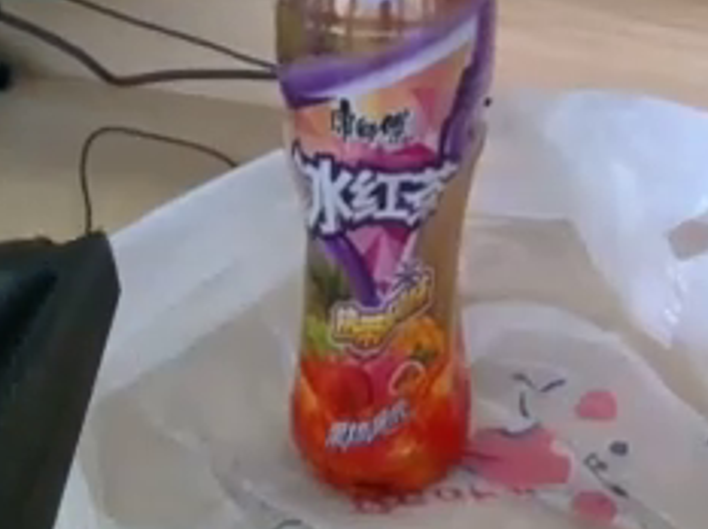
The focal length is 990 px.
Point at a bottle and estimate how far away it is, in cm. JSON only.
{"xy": [384, 13], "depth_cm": 25.7}
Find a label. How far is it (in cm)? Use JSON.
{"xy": [378, 211], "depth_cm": 28.4}
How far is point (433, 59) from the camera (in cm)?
26.0
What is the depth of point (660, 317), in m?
0.332
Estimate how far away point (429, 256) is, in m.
0.301
